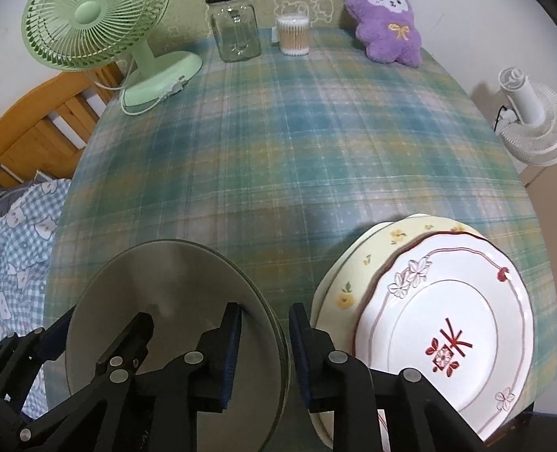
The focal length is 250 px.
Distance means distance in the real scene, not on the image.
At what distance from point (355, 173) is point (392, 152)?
0.204 feet

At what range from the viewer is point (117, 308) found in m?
0.122

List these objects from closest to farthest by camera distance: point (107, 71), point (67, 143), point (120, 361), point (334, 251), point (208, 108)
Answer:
point (120, 361) → point (334, 251) → point (208, 108) → point (107, 71) → point (67, 143)

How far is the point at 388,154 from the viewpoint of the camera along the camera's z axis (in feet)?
0.832

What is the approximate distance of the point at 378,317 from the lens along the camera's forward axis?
14.3cm

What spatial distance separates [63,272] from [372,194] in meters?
0.375

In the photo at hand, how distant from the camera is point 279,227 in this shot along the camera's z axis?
223 mm

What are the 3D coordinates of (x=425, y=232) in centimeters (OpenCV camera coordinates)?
(11.5, 0.2, 16.8)

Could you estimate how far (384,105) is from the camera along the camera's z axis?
0.961 feet

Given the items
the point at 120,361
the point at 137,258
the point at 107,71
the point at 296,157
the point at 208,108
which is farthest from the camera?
the point at 107,71

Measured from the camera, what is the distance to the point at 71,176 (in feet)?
2.162

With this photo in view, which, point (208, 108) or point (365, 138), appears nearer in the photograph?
point (365, 138)

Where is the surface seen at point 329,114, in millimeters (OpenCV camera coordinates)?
(66, -143, 286)

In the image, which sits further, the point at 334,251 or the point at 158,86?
the point at 158,86

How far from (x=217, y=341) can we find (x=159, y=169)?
247 mm

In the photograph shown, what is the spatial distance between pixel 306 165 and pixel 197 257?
0.169 meters

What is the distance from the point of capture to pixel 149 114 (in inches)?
12.68

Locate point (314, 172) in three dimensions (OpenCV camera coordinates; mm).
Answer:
(37, -55, 247)

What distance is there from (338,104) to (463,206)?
0.201 meters

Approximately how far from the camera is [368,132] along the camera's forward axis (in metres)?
0.269

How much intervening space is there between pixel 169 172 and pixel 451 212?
0.320 m

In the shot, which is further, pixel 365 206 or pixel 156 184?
pixel 156 184

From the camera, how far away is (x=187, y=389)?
2.24 inches
